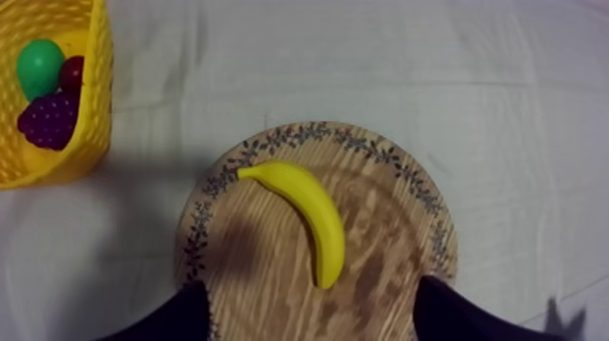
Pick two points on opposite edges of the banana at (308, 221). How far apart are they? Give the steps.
True size ≈ 14.5 cm
Endpoints: (266, 163), (342, 267)
Apparent size = √((342 - 266)² + (267 - 163)²) = 129 px
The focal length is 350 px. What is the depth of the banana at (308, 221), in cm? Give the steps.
Distance from the camera = focal length · true size / apparent size = 350 · 14.5 / 129 = 39.3 cm
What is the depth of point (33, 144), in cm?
36.0
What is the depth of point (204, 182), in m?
0.390
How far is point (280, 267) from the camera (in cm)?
39.4
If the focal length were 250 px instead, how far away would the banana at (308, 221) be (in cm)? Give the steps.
Distance from the camera = focal length · true size / apparent size = 250 · 14.5 / 129 = 28.1 cm
